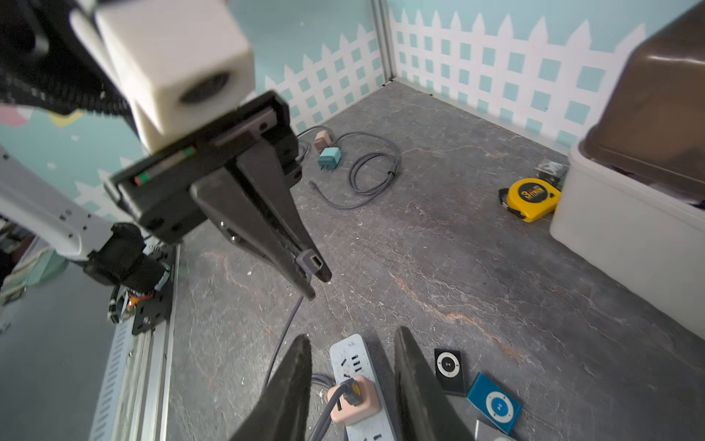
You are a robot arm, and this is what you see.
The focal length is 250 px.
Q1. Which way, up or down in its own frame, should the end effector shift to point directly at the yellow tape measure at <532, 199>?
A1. Down.

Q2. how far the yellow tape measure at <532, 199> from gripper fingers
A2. 14.3 inches.

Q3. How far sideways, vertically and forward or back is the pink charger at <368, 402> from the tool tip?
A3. 0.7 inches to the right, 6.1 inches down, 2.6 inches forward.

